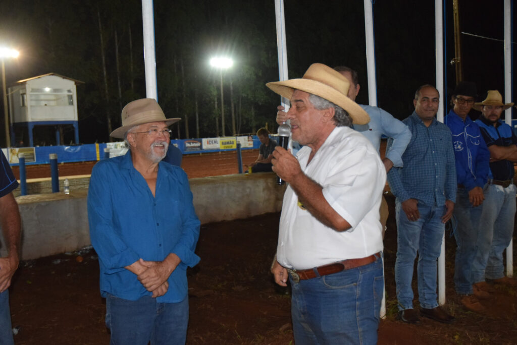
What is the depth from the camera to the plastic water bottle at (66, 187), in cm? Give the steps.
Opposite edges: (66, 178), (66, 194)
Actual size across the view ≈ 31.9 cm
Size in the image = 194 - 178 = 16 px
Focal length ≈ 470 px
Depth = focal length × actual size / size in the image = 470 × 31.9 / 16 = 937.1 cm
